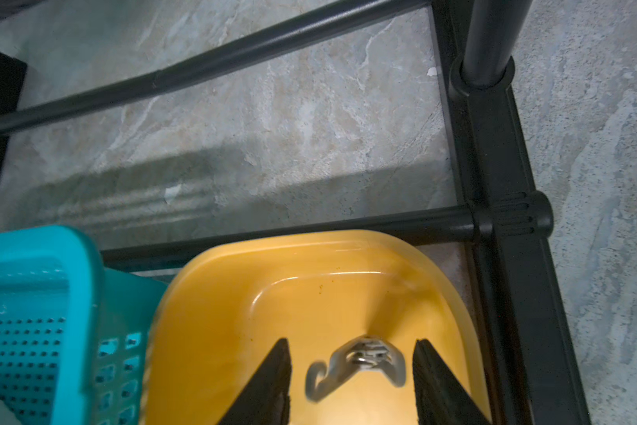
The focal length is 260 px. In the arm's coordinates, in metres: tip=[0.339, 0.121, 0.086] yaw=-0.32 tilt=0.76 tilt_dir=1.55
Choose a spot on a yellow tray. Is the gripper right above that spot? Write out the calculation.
Yellow tray: at (324, 288)
Where the gripper would land: (383, 322)
Gap right in the picture ~ -0.040 m
Gap up in the picture ~ 0.018 m
Picture right, in the arm's axes = (cos(yaw), sin(yaw)) = (cos(-0.32), sin(-0.32)) = (0.949, -0.315)
Picture up, in the arm's axes = (-sin(yaw), cos(yaw)) = (0.315, 0.949)
Move = gap right * picture right + gap up * picture up = -0.040 * (0.949, -0.315) + 0.018 * (0.315, 0.949) = (-0.032, 0.030) m
Goal = tip + move = (0.339, 0.121) + (-0.032, 0.030) = (0.307, 0.151) m
Distance to move = sqrt((-0.032)**2 + 0.030**2) = 0.044 m
Lined up (within 0.02 m)? 0.044 >= 0.02, so no
